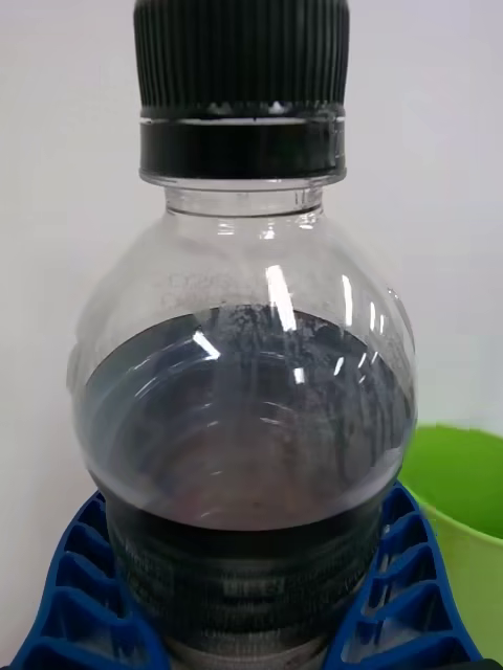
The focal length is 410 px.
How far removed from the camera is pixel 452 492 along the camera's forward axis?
42.6cm

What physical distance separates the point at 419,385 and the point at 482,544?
0.150 meters

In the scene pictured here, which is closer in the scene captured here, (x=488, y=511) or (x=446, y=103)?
(x=446, y=103)

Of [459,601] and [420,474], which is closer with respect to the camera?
[459,601]

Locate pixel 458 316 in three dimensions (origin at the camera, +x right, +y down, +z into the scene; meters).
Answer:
(0.201, -0.020, 0.396)

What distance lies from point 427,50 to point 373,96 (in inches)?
2.24

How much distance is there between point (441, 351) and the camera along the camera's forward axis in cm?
39.8

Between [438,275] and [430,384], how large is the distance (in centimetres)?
11.1

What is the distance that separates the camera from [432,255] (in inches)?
13.72

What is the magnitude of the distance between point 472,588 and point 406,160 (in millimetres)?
321

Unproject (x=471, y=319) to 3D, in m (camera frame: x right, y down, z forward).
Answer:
(0.220, -0.017, 0.408)

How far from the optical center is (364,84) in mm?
268

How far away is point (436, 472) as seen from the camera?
0.425 m

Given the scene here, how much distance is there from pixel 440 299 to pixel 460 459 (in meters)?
0.172

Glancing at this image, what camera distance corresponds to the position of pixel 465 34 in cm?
29.5

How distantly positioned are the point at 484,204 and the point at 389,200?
0.120 meters

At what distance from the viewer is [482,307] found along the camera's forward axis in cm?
41.1

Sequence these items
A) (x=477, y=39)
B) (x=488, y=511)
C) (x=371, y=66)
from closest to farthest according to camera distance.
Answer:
(x=371, y=66)
(x=477, y=39)
(x=488, y=511)

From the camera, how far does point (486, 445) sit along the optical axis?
0.411 metres

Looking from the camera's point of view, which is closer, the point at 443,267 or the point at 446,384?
the point at 443,267

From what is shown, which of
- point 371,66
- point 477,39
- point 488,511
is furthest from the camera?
point 488,511

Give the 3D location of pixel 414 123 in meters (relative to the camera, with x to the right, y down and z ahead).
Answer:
(0.119, -0.155, 0.296)

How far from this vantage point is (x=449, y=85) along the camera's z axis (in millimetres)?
302
